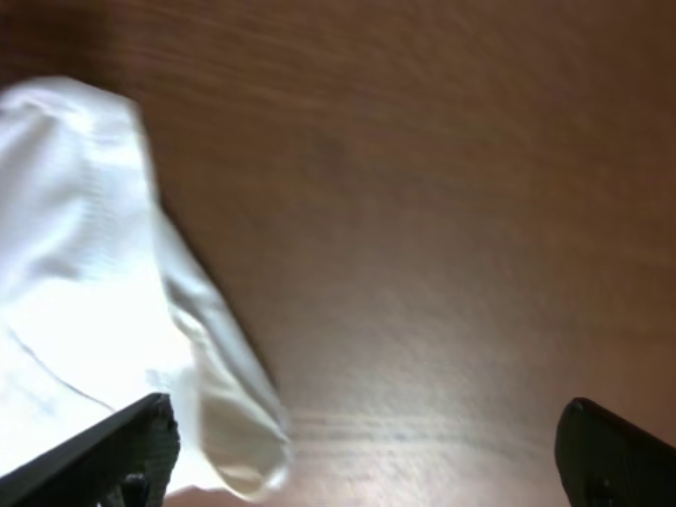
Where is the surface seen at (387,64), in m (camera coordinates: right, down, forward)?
(0.024, -0.088, 0.210)

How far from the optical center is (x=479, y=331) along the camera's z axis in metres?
0.249

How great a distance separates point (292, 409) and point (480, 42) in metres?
0.206

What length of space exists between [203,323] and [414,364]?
0.366 ft

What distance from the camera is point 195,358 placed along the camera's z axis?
8.82 inches

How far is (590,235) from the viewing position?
9.78 inches

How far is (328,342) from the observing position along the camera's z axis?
0.235 metres

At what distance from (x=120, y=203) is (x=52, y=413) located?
104 millimetres

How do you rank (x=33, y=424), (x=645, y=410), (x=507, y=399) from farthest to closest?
(x=645, y=410) → (x=507, y=399) → (x=33, y=424)

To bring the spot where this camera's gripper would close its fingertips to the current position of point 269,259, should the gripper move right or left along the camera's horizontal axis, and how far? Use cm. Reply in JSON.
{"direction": "left", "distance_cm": 3.8}

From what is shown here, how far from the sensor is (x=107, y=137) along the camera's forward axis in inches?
7.77

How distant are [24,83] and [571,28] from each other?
9.80 inches

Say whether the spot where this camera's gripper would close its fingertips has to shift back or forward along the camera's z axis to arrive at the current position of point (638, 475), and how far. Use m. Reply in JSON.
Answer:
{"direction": "back", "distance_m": 0.029}

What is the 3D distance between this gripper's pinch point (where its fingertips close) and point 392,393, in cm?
16.0

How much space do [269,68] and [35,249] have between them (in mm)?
128

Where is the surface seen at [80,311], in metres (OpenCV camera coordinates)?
(-0.115, 0.026, 0.211)

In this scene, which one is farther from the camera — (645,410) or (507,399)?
(645,410)

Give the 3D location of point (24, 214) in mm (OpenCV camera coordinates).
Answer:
(-131, -16, 199)

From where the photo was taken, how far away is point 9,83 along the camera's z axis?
7.41 inches

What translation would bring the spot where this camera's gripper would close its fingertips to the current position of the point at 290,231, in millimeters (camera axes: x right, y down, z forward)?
(-28, -45, 125)

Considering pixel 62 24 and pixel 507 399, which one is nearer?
pixel 62 24

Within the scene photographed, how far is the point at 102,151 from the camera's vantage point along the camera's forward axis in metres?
0.198

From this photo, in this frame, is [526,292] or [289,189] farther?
[526,292]

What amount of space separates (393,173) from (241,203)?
0.074 m

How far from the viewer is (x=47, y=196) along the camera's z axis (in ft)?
0.653

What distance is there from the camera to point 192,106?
0.201 m

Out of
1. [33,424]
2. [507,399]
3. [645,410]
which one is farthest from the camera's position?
[645,410]
